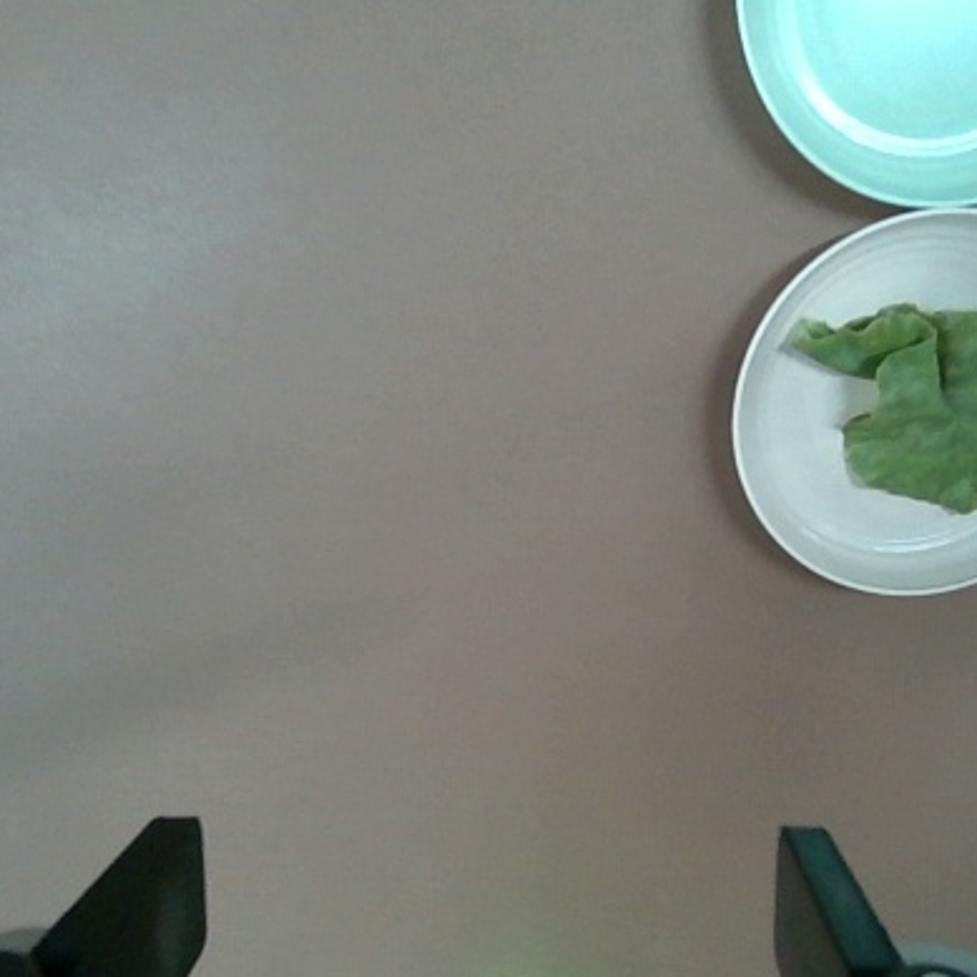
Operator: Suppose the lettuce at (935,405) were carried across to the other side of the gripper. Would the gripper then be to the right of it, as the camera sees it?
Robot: Yes
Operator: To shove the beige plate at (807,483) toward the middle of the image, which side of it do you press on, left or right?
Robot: Right
